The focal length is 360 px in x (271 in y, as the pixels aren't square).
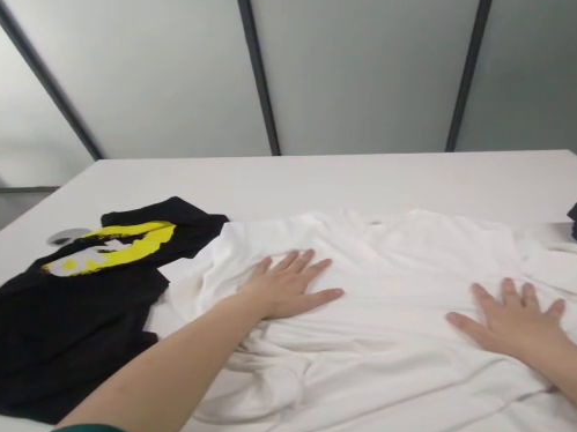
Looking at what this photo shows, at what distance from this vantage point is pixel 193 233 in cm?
66.4

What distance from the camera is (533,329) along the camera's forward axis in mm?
348

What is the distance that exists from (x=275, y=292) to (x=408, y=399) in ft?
0.736

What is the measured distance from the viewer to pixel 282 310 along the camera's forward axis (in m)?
0.446

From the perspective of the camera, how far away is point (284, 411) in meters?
0.316

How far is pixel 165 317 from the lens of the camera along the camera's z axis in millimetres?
477

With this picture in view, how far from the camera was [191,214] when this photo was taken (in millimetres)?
729

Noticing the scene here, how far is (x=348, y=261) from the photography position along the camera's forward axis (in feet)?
1.763

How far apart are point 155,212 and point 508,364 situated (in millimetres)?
673

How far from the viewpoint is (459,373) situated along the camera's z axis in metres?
0.325

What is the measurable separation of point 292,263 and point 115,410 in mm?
321

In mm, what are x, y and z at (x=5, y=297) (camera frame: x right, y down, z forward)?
(-375, 150, 541)

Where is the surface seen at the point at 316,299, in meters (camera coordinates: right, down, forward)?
(0.038, 0.149, 0.465)

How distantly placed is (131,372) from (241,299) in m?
0.149

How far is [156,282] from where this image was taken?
1.767ft

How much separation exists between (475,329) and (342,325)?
0.517 feet

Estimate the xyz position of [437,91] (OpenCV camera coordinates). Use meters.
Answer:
(0.777, -0.845, 1.875)

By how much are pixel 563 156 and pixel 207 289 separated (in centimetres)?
88.4
